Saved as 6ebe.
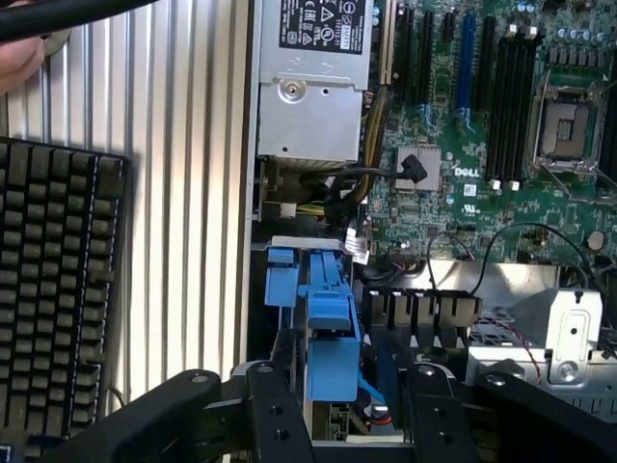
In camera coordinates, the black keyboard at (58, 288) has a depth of 37 centimeters.
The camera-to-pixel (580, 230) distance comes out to 41 centimeters.
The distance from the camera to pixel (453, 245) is 40 centimeters.
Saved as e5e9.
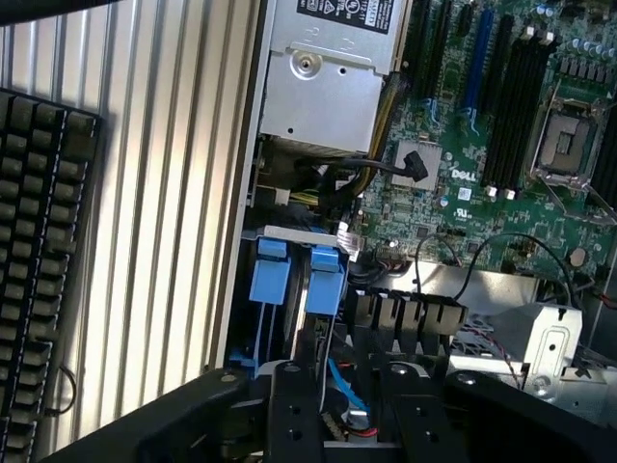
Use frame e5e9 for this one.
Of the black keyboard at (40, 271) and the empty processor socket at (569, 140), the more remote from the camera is the empty processor socket.
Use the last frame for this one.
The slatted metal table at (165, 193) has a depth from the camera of 37 centimeters.
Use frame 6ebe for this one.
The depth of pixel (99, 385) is 40 centimeters.
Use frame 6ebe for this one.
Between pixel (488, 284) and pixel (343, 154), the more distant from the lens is pixel (488, 284).
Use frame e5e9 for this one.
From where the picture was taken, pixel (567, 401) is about 35 centimeters away.
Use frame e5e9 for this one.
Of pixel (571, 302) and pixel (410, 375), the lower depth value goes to pixel (410, 375).
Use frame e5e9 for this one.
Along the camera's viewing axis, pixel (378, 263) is 38 centimeters out.
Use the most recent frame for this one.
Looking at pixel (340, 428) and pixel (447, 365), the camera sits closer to pixel (340, 428).
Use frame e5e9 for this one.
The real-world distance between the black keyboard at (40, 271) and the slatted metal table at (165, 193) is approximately 13 centimeters.
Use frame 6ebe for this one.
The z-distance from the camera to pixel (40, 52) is 36 centimeters.
